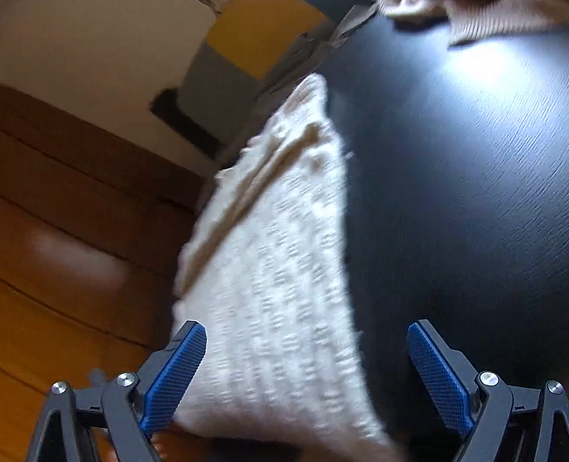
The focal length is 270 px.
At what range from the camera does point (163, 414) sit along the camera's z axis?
0.217 feet

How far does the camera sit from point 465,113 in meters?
0.13

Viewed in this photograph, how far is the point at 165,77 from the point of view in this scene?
1.14 m

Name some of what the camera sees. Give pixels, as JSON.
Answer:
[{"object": "beige knit", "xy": [501, 6]}]

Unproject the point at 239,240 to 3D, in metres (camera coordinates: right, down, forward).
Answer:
(-0.055, 0.012, 0.322)

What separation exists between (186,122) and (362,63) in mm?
1137

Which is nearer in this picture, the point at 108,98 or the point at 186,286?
the point at 186,286

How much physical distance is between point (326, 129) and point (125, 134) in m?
1.66

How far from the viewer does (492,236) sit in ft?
0.32

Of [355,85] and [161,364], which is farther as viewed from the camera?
[355,85]

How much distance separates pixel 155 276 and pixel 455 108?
1323mm

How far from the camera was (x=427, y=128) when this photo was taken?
15.9 cm

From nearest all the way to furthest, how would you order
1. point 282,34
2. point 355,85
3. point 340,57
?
point 355,85
point 340,57
point 282,34

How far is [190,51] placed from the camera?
1038 millimetres

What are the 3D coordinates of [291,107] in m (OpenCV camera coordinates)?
(0.008, -0.181, 0.360)

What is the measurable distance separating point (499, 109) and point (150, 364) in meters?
0.22

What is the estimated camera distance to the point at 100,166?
1257mm

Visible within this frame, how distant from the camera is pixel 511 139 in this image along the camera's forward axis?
100 mm
